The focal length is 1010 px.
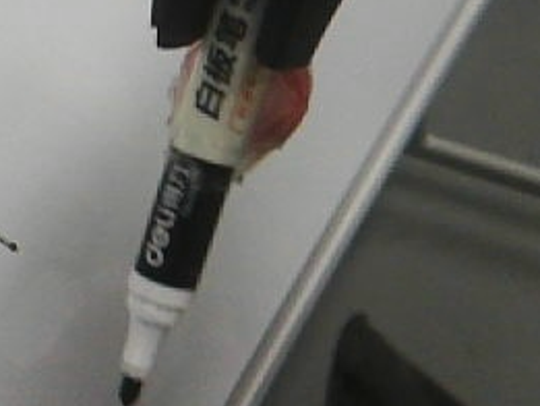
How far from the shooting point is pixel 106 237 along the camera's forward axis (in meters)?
0.419

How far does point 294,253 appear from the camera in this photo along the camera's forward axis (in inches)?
19.90

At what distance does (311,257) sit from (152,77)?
13.3 cm

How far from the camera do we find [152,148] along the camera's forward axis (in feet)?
1.427

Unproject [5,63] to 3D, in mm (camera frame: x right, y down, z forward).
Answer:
(-102, -54, 382)

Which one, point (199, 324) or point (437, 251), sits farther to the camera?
point (437, 251)

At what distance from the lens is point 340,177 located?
52.8 cm

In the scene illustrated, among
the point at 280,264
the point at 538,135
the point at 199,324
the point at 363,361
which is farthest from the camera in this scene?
the point at 538,135

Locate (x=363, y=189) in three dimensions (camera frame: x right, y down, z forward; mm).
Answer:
(47, -7, 533)

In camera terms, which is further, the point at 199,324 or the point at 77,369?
the point at 199,324

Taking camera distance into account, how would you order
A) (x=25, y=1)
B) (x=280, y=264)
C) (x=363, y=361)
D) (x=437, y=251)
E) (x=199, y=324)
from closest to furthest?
1. (x=363, y=361)
2. (x=25, y=1)
3. (x=199, y=324)
4. (x=280, y=264)
5. (x=437, y=251)

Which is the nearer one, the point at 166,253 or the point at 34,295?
the point at 166,253

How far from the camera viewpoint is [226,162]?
0.681 ft

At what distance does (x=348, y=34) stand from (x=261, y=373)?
0.179m

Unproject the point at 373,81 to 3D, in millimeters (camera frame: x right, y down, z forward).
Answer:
(54, -64, 546)

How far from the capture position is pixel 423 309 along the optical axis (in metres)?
1.345

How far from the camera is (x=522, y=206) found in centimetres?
142.8

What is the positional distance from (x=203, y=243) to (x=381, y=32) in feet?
1.177

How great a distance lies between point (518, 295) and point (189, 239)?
1188 mm

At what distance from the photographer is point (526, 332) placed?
1.316 m

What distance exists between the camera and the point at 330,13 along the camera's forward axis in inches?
7.63

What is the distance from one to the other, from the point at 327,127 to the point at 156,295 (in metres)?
0.317
